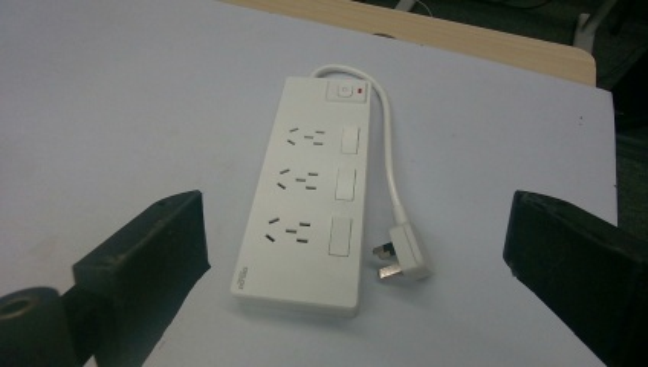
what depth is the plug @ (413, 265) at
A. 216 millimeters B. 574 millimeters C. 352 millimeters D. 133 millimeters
A
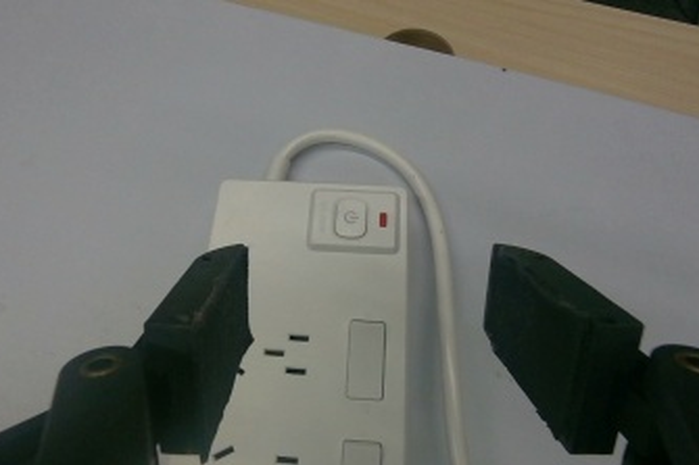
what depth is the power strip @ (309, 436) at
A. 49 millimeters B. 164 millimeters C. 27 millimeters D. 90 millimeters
B
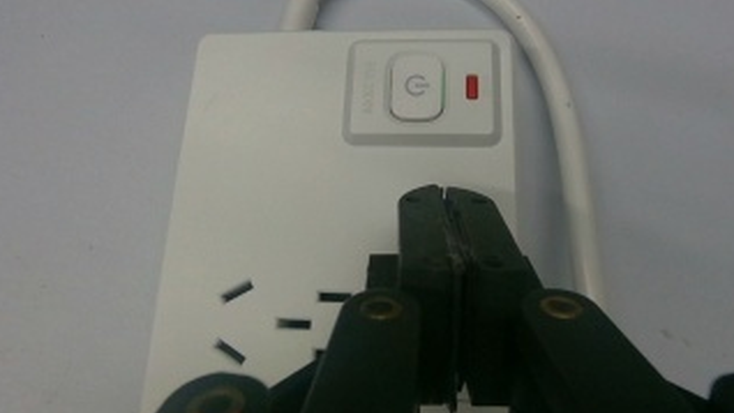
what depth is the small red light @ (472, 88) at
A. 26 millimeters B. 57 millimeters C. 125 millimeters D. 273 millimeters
C
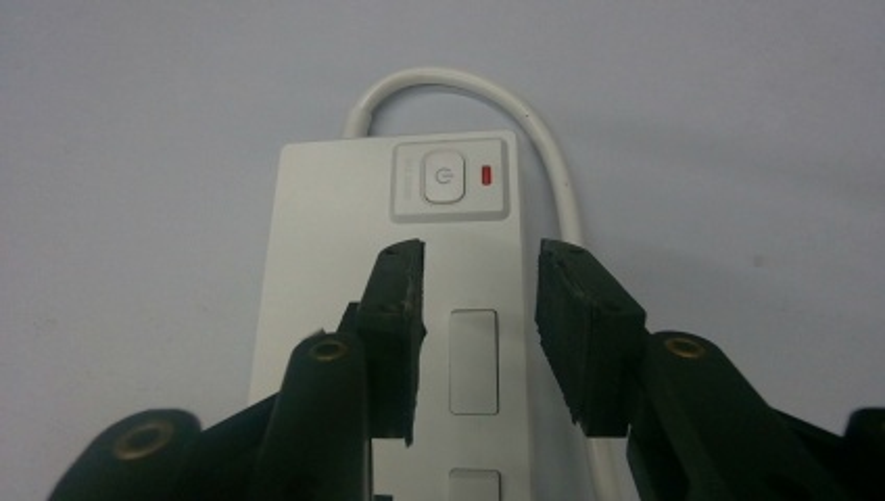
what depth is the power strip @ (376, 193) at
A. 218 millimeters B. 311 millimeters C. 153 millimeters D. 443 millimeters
C
